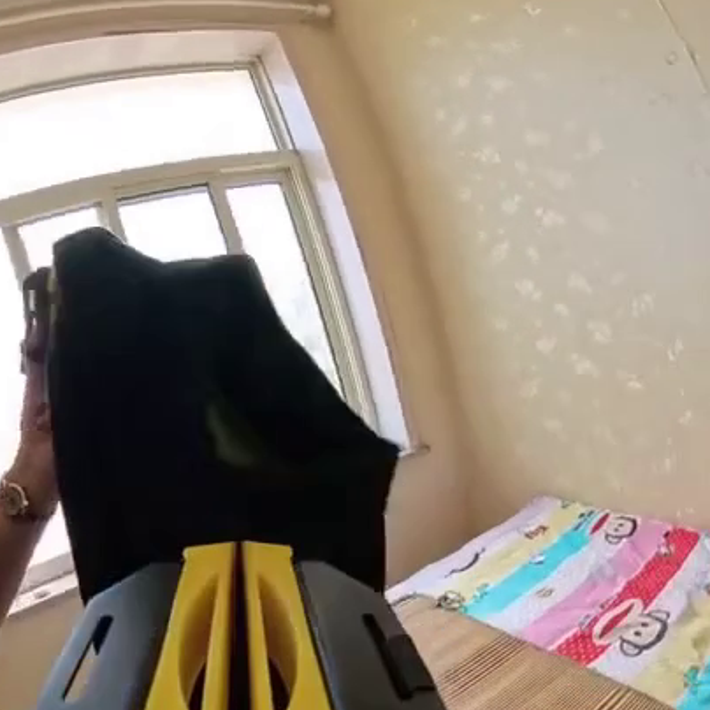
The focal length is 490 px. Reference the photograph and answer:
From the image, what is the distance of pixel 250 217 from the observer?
2.603 meters

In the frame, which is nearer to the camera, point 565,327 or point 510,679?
point 510,679

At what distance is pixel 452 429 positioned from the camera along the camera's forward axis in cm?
263.6

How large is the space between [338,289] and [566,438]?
132.4cm

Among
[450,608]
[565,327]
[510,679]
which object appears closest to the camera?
[510,679]

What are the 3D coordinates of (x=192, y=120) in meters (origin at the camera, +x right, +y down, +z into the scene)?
(-0.757, -1.294, 2.515)

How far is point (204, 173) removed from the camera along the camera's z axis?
8.149ft

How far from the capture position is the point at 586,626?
124.2 cm

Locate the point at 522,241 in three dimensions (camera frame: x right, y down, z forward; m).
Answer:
(0.709, -0.511, 2.149)

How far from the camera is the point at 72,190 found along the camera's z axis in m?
2.144

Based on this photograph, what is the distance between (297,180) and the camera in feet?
8.819

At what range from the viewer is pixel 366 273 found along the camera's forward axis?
2.507 metres

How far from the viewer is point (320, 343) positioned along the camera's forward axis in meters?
2.668

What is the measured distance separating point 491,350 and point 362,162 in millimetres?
1133

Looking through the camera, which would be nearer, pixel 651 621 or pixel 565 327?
pixel 651 621

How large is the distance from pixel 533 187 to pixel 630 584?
1.516 metres

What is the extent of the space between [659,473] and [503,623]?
918mm

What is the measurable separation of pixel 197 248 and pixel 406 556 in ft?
6.022

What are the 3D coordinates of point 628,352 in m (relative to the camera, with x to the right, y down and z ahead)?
(1.039, -0.086, 1.838)

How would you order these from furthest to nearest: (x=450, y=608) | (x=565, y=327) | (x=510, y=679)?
(x=565, y=327) > (x=450, y=608) > (x=510, y=679)

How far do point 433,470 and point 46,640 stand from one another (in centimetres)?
203.8

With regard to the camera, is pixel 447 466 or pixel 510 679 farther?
pixel 447 466

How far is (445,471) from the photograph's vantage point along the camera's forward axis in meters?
2.565
